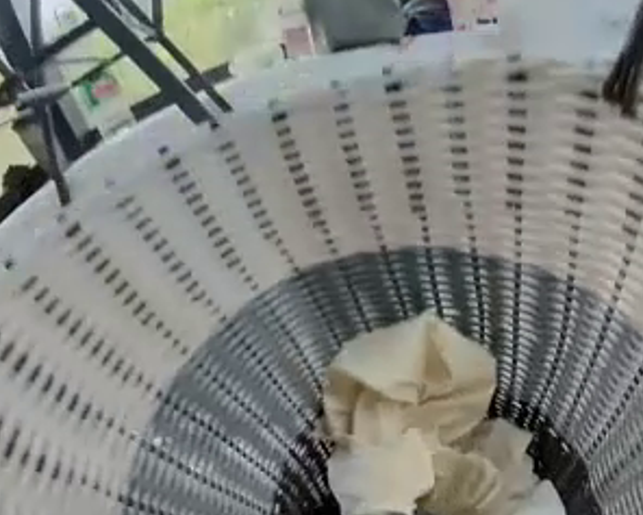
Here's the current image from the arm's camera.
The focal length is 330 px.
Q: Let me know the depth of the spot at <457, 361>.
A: 24.2 cm
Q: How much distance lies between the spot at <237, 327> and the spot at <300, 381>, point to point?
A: 9.0 cm
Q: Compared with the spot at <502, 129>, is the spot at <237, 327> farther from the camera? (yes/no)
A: yes
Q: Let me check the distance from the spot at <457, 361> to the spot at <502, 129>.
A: 17.8 cm
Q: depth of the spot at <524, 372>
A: 25.9 cm
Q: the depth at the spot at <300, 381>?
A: 33.6 cm
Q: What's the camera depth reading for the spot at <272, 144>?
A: 27.6 cm
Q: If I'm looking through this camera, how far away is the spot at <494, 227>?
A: 23.6 cm
